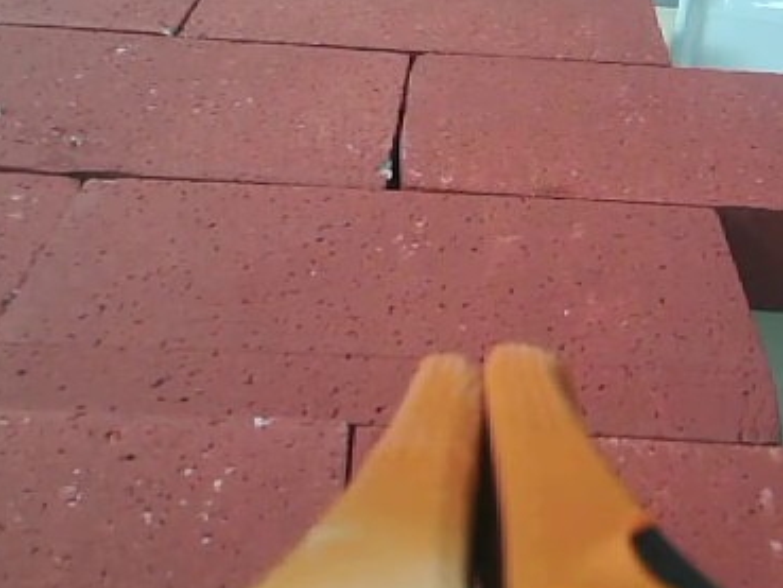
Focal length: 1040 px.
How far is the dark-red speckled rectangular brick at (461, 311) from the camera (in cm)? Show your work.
Physical size ~ 23.4 cm
Edge pixels: (23, 290), (752, 325)
Size in the image = sqrt((752 - 23)**2 + (325 - 290)**2) = 730 px
Depth = focal length * physical size / size in the image = 1040 * 23.4 / 730 = 33.3 cm
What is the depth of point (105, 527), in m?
0.260
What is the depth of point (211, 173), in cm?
40.0
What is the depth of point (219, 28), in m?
0.511
